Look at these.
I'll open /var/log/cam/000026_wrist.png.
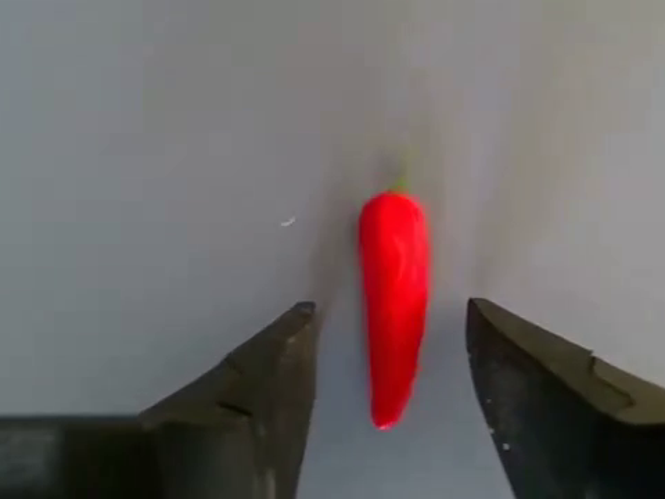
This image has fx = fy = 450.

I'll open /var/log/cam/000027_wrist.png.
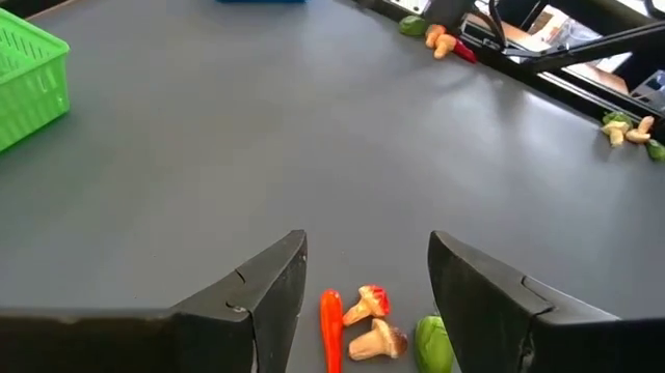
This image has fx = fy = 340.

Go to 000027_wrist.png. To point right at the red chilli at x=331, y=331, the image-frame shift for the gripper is down.
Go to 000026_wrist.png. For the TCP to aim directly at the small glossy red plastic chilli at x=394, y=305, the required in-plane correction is 0.1cm right and 0.6cm up.
